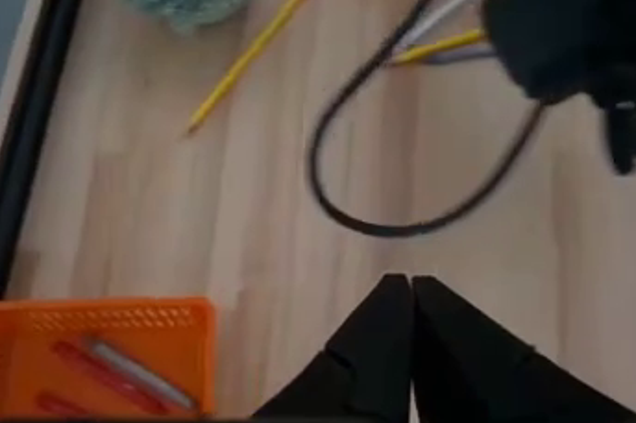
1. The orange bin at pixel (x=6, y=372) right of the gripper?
no
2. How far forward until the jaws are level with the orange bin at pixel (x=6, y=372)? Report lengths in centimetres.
22.4 cm
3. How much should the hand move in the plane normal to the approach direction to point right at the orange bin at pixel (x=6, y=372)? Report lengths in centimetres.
left: 24.2 cm, down: 17.5 cm
